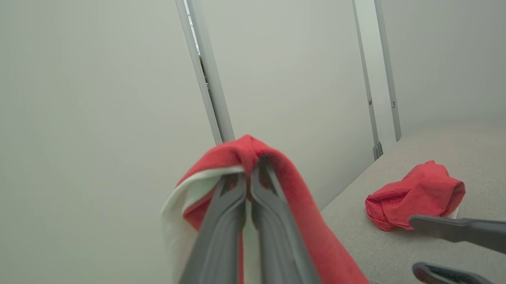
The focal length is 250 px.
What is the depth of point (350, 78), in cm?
121.3
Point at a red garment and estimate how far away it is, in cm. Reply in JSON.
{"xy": [426, 194], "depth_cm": 43.7}
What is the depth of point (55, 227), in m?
0.47
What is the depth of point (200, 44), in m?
0.70
